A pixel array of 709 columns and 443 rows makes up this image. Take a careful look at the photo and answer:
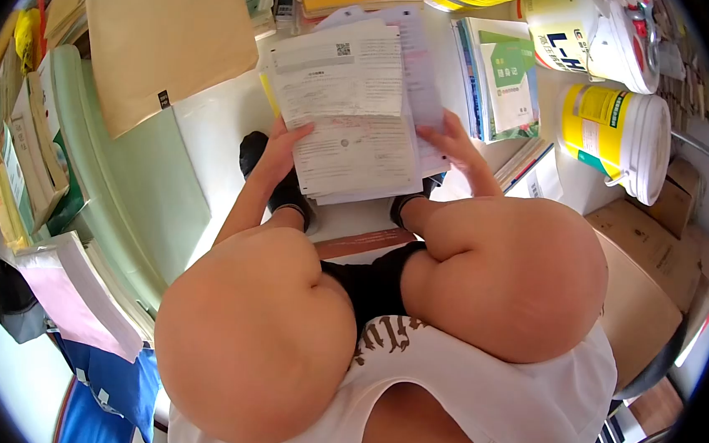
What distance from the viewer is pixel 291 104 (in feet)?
1.301

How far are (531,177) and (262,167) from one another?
0.689m

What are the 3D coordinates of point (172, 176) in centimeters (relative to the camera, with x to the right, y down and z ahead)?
(-35.6, -8.5, 40.1)

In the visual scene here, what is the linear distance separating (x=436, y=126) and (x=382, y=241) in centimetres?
31.1

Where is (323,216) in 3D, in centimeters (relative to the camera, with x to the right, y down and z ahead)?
(-7.5, -1.3, 61.6)

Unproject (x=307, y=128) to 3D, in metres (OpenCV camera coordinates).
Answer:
(-0.077, -0.154, 0.398)

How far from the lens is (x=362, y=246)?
610mm

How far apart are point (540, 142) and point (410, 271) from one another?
60.1 centimetres

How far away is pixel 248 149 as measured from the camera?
19.81 inches

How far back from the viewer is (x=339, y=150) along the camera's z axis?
0.448m

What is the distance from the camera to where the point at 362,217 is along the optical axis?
636 mm

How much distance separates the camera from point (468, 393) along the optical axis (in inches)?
6.33

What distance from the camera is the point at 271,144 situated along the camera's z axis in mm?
405

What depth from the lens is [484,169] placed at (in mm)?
397

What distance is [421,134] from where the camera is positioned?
0.422 metres
